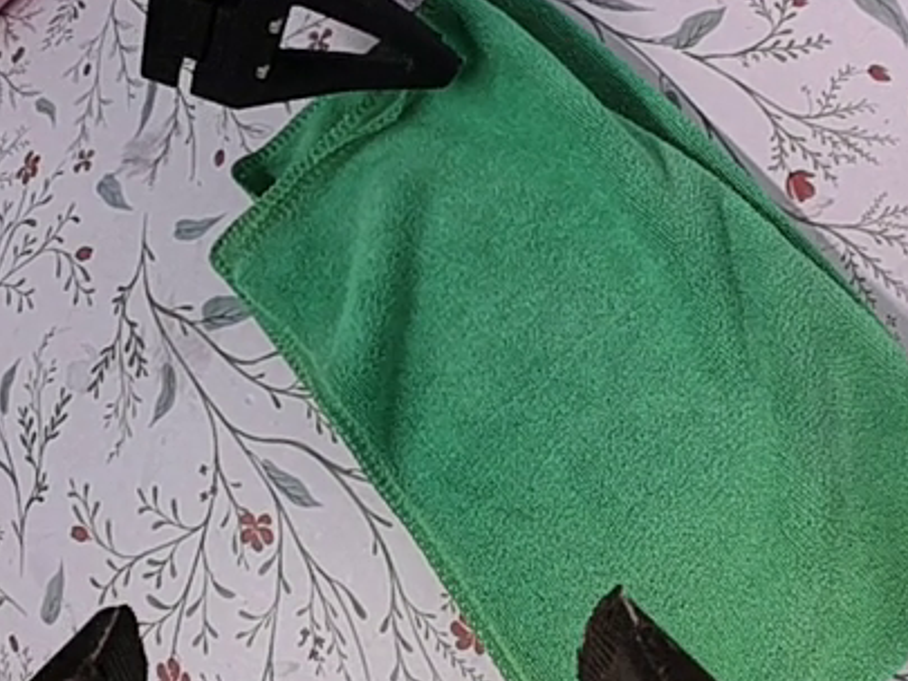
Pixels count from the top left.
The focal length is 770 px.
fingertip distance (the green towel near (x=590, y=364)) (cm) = 15.6
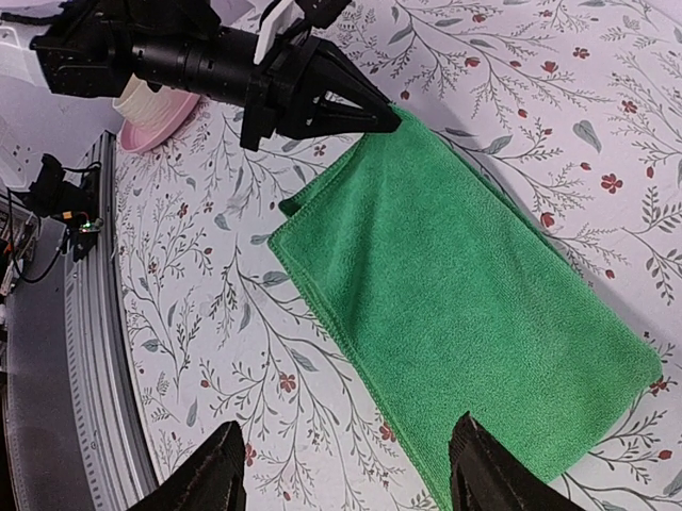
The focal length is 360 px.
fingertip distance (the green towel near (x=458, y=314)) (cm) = 14.4
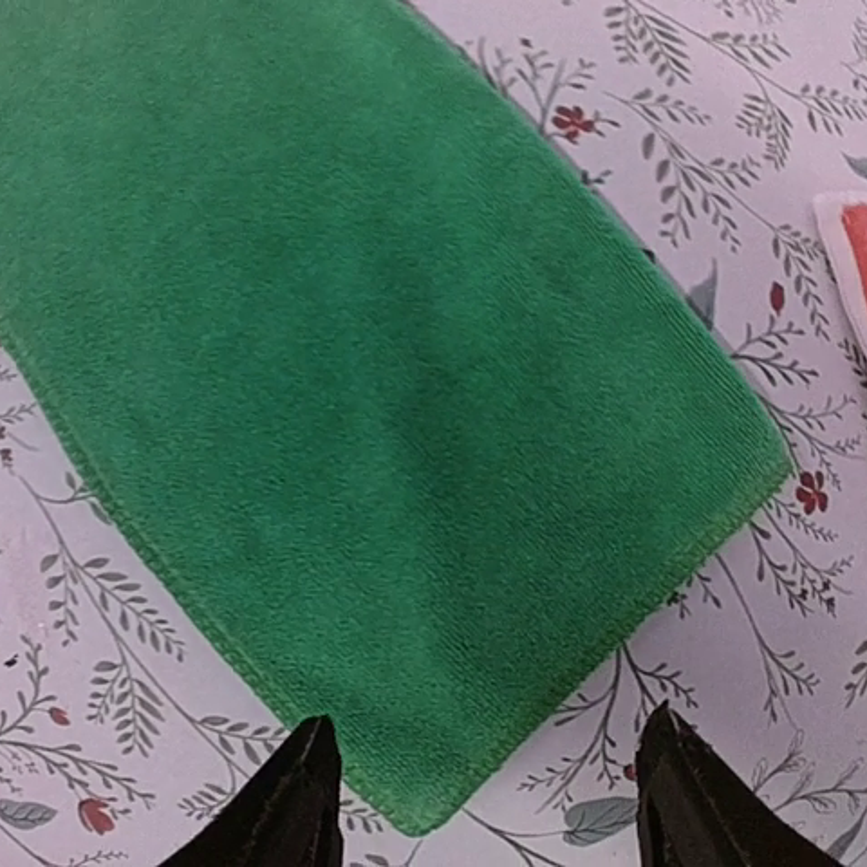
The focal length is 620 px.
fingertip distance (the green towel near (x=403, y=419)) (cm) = 7.7
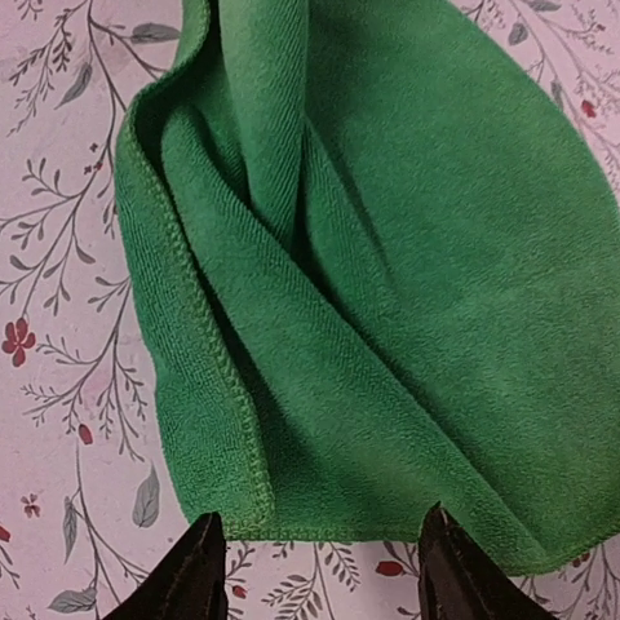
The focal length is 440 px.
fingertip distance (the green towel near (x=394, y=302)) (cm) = 8.8
